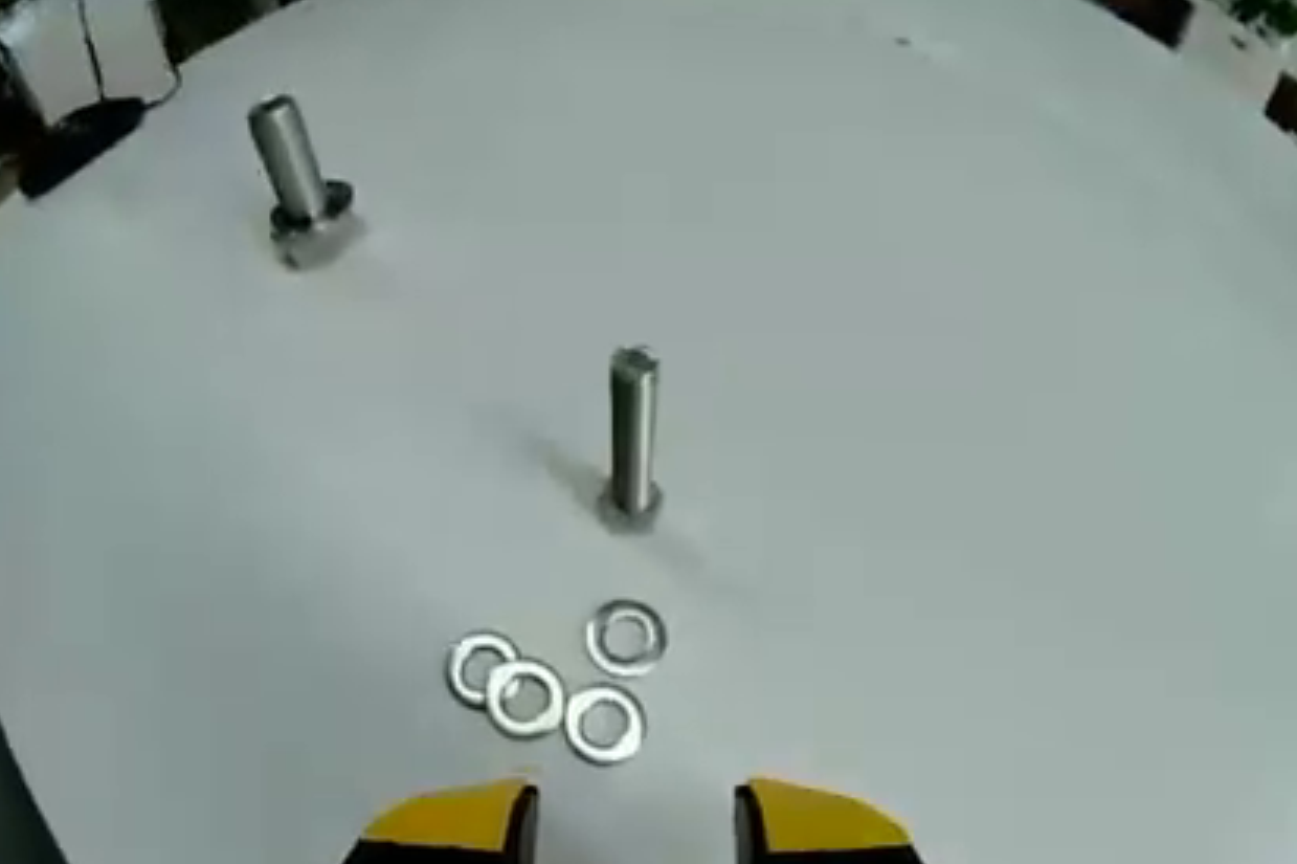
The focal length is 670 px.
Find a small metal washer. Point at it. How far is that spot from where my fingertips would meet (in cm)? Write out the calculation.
Where the fingertips would meet: pixel (663, 766), depth ~ 12.8 cm
Small metal washer: pixel (613, 614), depth ~ 15.8 cm
Forward = object depth - fingertip depth = 15.8 - 12.8 = 3.0 cm
Right of the fingertips ~ -1.0 cm
Down from the fingertips ~ -2.7 cm
Distance = sqrt(forward**2 + right**2 + down**2) = sqrt(3.0**2 + (-1.0)**2 + (-2.7)**2) = 4.2 cm
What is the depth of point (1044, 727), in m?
0.138
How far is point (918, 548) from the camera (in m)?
0.164
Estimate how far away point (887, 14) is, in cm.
36.7
